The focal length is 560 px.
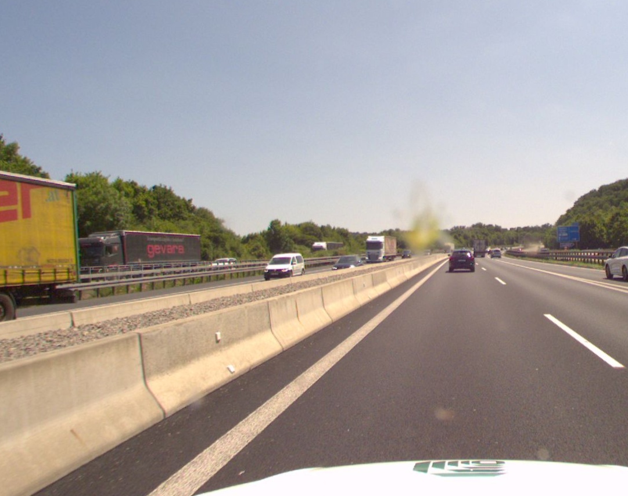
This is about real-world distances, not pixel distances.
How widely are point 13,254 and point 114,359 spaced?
12.6 m

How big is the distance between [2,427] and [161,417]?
1.66 meters

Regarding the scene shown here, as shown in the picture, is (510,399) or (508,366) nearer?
(510,399)

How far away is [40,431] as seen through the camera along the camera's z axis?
14.7ft

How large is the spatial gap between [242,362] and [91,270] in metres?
13.2

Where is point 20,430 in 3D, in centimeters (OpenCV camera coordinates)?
(-186, 121, 437)

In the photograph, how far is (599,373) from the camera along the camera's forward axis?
6226 mm

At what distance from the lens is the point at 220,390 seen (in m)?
6.90

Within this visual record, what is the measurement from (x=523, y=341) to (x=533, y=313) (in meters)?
4.11

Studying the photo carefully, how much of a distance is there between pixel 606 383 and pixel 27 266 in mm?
15289

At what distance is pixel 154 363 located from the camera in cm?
598

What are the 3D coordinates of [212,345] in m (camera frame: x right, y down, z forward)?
(-1.09, 1.15, 7.25)

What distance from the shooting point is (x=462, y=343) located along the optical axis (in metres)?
9.10

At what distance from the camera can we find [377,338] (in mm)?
9979

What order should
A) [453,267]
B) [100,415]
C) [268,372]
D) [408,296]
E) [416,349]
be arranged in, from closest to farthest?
[100,415] → [268,372] → [416,349] → [408,296] → [453,267]

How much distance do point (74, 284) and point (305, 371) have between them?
43.0 ft

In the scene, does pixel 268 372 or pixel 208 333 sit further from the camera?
pixel 268 372

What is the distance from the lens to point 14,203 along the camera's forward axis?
16.9 metres

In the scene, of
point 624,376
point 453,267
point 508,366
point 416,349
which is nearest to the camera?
point 624,376

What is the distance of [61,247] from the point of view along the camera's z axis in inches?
720

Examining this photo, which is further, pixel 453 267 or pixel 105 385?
pixel 453 267

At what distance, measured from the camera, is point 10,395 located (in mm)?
4337

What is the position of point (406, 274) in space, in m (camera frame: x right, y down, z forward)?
(5.21, 1.42, 30.23)
